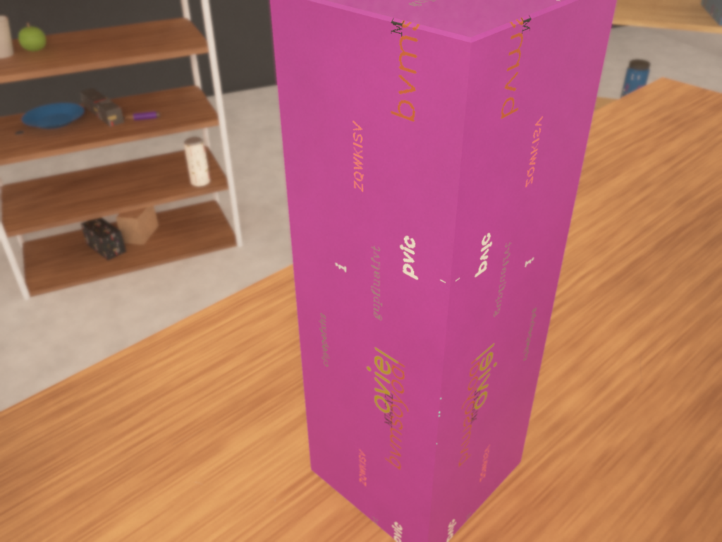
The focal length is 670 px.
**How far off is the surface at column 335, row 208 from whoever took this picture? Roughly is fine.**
201 mm.

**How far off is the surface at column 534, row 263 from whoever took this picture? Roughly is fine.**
217 mm.

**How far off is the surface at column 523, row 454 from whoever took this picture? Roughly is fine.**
306 mm.

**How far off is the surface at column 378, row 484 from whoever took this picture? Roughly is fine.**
260 mm.

